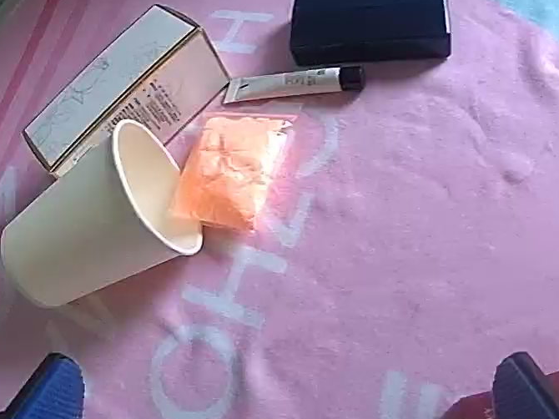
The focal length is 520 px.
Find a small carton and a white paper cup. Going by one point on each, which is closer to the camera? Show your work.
Small carton: at (158, 74), depth ≈ 24.9 cm
White paper cup: at (98, 225), depth ≈ 20.0 cm
Comparison: 20.0 < 24.9
Closer: white paper cup
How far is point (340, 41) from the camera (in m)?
0.260
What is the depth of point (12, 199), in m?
0.305
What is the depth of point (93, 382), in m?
0.237
